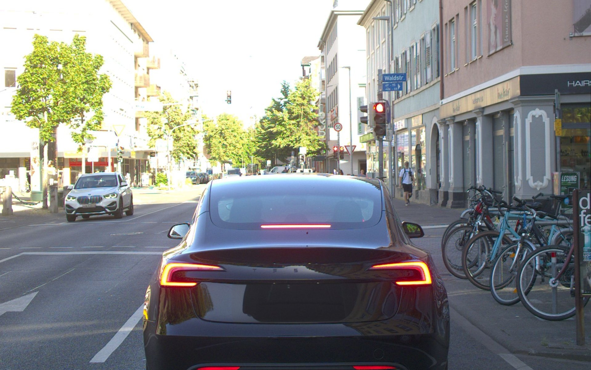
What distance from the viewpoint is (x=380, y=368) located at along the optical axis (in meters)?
5.71

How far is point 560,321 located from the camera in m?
10.0

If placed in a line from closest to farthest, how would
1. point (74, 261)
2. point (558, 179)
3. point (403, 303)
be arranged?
1. point (403, 303)
2. point (74, 261)
3. point (558, 179)

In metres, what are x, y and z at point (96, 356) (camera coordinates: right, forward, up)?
(-1.60, 8.55, -1.41)

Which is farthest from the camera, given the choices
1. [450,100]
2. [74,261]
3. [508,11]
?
[450,100]

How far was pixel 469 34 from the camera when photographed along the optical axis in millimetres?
36044

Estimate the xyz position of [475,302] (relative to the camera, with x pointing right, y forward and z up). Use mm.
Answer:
(2002, 11603, -1326)

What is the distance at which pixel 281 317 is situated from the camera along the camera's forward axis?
224 inches

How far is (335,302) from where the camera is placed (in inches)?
226

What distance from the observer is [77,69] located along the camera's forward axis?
146 ft

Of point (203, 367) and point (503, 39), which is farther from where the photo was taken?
point (503, 39)

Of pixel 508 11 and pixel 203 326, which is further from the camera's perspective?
pixel 508 11

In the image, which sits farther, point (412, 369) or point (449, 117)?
point (449, 117)

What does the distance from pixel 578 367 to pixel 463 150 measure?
29507mm

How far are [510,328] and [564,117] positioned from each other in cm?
1819

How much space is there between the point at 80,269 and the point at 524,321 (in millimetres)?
8014

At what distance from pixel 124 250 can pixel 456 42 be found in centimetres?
2235

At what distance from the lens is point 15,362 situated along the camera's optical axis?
8.45m

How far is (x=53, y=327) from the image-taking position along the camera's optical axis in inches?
397

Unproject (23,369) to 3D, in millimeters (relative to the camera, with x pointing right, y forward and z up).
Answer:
(-2056, 8039, -1421)

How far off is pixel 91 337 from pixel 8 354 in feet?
3.49

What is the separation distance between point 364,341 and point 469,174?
3220 centimetres

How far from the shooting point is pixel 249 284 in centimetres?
577
